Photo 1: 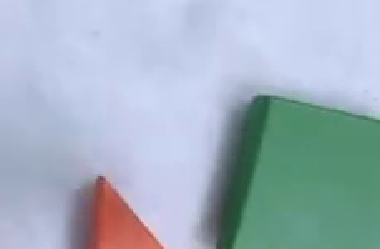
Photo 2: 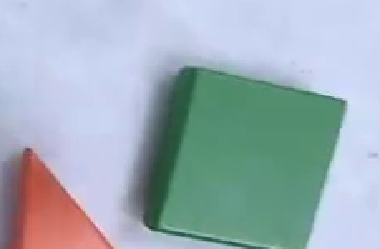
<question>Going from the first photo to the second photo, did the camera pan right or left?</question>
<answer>right</answer>
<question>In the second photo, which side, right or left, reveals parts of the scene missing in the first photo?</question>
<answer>right</answer>
